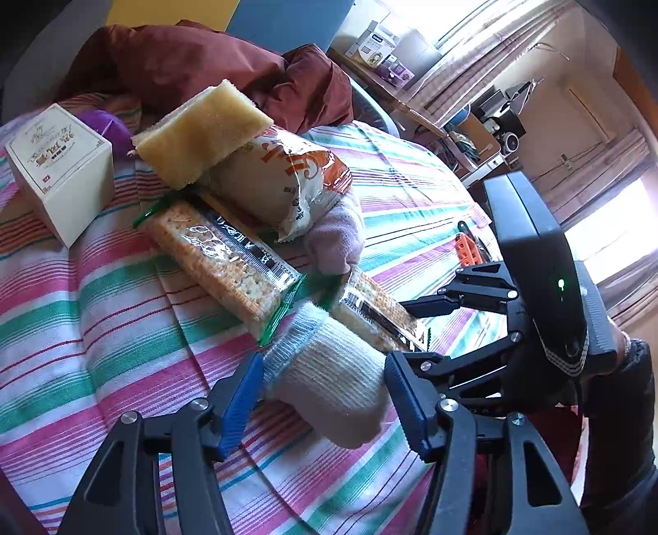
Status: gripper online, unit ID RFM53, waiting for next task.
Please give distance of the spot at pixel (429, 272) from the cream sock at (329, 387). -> 25.1 centimetres
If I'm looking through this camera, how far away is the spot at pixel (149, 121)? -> 15.6 centimetres
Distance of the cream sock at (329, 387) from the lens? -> 10.9 centimetres
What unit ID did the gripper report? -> RFM53
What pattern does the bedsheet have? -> It has multicoloured stripes, including pink, green, blue and white.
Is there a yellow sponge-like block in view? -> Yes, there's a pale yellow one resting on the pile of items.
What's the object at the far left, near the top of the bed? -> It's a small cream-coloured box with printing on its top.
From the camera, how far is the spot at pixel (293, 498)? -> 11.0 centimetres
